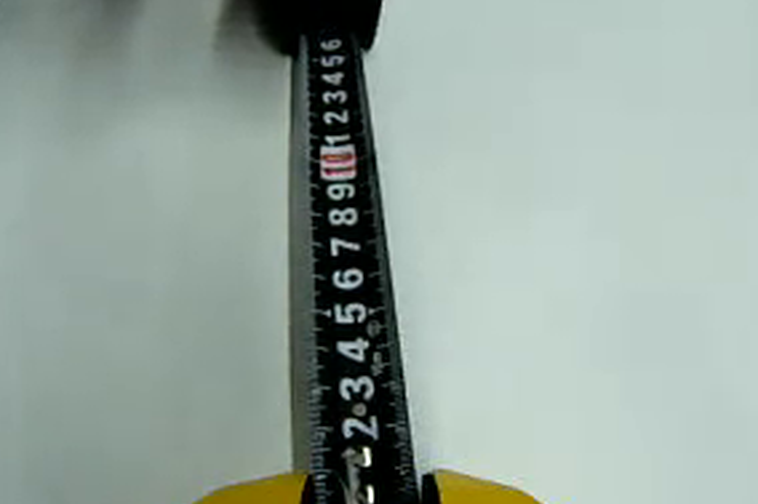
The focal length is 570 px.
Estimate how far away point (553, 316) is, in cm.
15.9
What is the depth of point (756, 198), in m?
0.18
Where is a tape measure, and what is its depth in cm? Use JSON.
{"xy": [353, 441], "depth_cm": 11.8}
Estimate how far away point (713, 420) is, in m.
0.14
